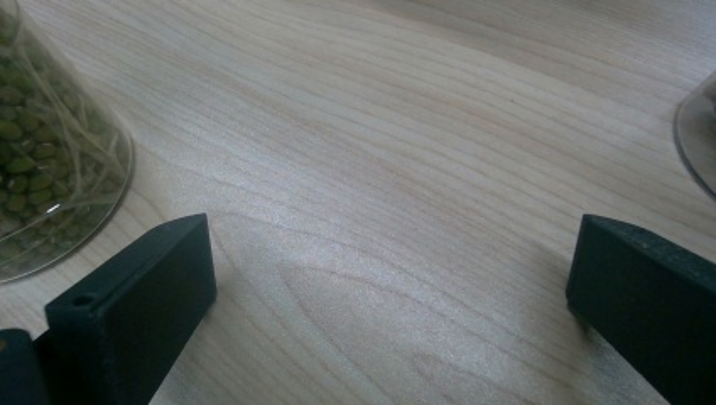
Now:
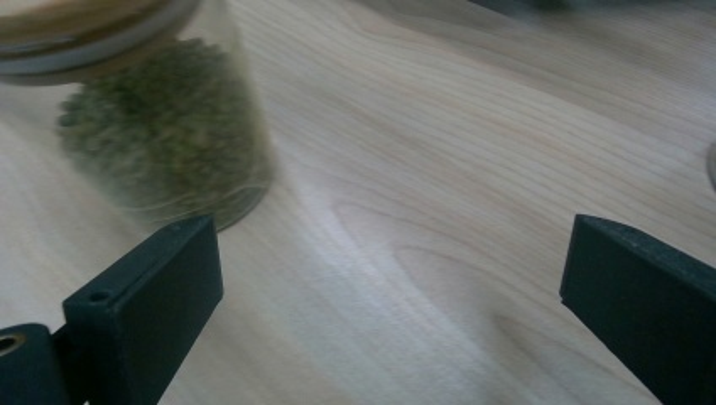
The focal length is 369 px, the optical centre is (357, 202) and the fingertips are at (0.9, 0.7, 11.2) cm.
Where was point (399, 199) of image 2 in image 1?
[294, 204]
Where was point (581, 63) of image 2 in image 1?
[525, 13]
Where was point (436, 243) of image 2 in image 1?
[339, 260]
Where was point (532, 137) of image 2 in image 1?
[467, 110]
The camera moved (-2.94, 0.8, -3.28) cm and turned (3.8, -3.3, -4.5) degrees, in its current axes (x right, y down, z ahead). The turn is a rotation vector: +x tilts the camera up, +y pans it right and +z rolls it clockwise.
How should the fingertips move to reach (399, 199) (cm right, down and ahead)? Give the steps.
In image 1: (294, 204)
Lens distortion: small
Corrected for the turn = (294, 204) rotated by (-3.8, 3.3, 4.5) degrees = (315, 224)
Disparity in x = 315 - 399 = -84 px
Pixels from centre = 315 - 357 = -42 px
Depth = (focal length * move right - pixels from centre * move ahead) / disparity = (369 * (-2.94) - (-42) * (-3.28)) / (-84) = (-1084.86 - 137.76) / (-84) = -1222.62 / (-84) = 14.6 cm
Right of the camera = (x - centre x) * depth / focal length = (399 - 357) * 14.6 / 369 = 1.7 cm
Down from the camera = (y - centre y) * depth / focal length = (199 - 202) * 14.6 / 369 = -0.1 cm
From the fingertips = (right, down, depth) - fingertips = (1.7, -0.1, 14.6) - (0.9, 0.7, 11.2) = (0.8, -0.8, 3.4) cm
If I closed now, would that point be between the fingertips? no
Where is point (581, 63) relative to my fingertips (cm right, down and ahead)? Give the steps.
In image 1: (525, 13)
Lens distortion: small
Corrected for the turn = (525, 13) rotated by (-3.8, 3.3, 4.5) degrees = (559, 52)
Disparity in x = 559 - 581 = -22 px
Pixels from centre = 559 - 357 = 202 px
Depth = (focal length * move right - pixels from centre * move ahead) / disparity = (369 * (-2.94) - 202 * (-3.28)) / (-22) = (-1084.86 - (-662.56)) / (-22) = -422.3 / (-22) = 19.2 cm
Right of the camera ~ 11.8 cm
Down from the camera ~ -7.4 cm
From the fingertips = (right, down, depth) - fingertips = (11.8, -7.4, 19.2) - (0.9, 0.7, 11.2) = (10.9, -8.1, 8.0) cm
If I closed now, would that point be between the fingertips? no
